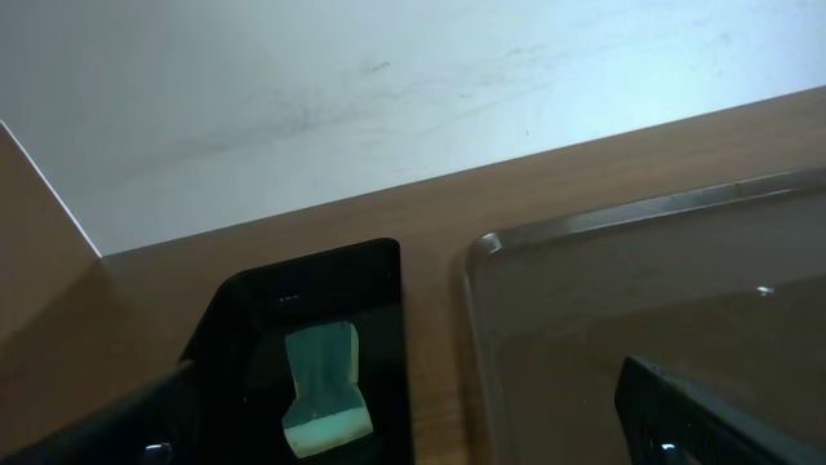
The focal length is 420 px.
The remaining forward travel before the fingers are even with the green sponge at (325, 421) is 11.3 cm.
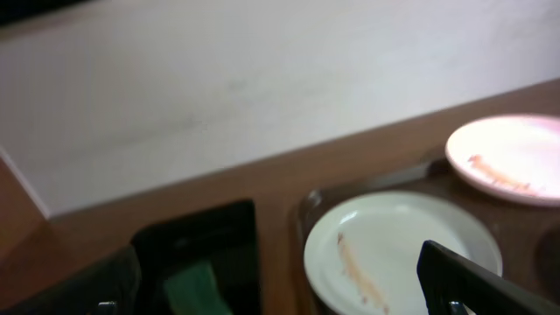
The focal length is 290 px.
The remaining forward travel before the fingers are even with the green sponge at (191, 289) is 14.2 cm.
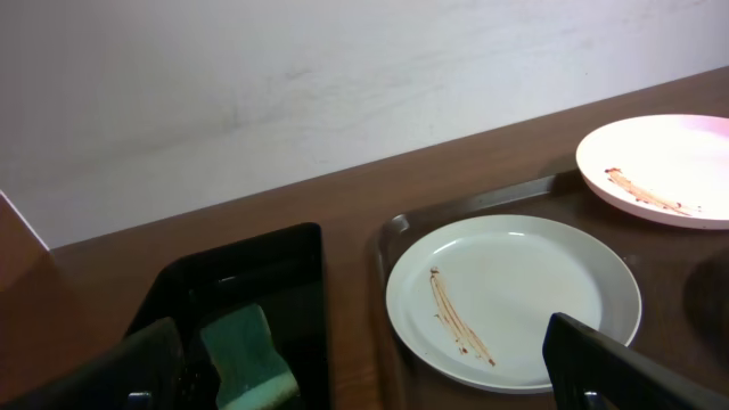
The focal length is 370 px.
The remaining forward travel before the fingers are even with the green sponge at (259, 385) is 10.8 cm.
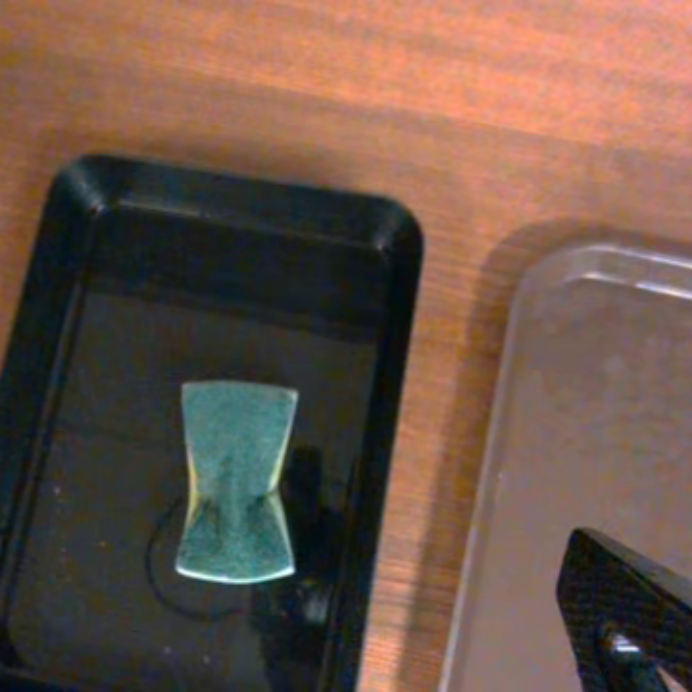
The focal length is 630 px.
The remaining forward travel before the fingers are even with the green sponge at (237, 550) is 14.4 cm.
